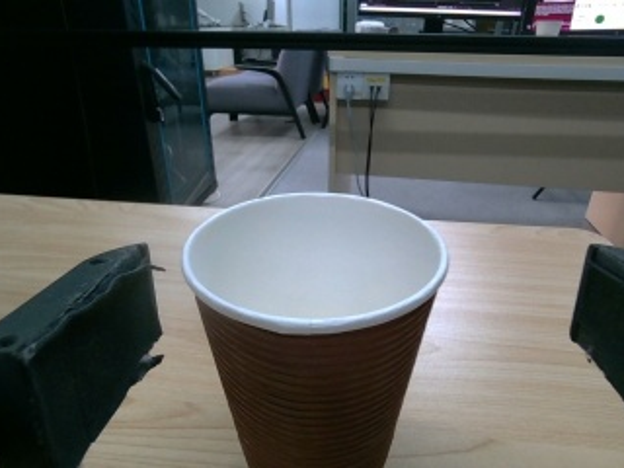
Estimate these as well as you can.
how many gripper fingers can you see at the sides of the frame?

Two gripper fingers are visible, one on each side.

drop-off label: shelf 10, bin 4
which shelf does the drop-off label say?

The label says shelf 10.

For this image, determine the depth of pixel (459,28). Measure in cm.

160.7 cm

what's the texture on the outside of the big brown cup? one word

Ribbed

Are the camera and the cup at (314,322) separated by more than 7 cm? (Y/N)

Y

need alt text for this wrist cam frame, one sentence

A brown paper cup with a white rim stands on a light wood table between dark gripper fingers, with an office behind.

